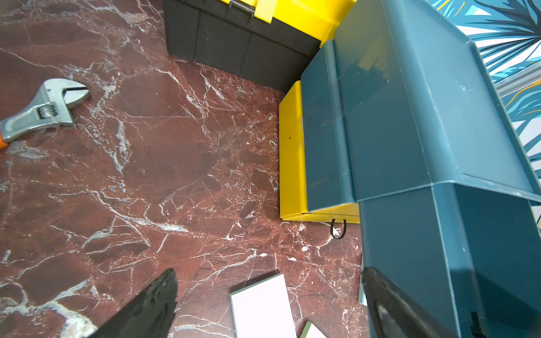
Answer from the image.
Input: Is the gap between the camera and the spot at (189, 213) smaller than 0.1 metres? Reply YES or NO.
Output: NO.
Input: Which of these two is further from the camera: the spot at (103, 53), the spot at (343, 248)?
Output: In this photo, of the spot at (103, 53) and the spot at (343, 248), the more distant one is the spot at (343, 248).
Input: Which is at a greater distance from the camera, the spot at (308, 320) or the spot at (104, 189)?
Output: Ranking the spot at (308, 320) and the spot at (104, 189) by depth, the farther comes out as the spot at (308, 320).
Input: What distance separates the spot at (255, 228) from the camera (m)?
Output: The spot at (255, 228) appears at a camera distance of 0.286 metres.
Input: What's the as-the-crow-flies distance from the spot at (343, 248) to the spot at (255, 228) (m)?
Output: The segment joining the spot at (343, 248) and the spot at (255, 228) has a length of 0.174 metres.
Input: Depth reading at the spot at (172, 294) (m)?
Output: The distance between the lens and the spot at (172, 294) is 0.090 metres.
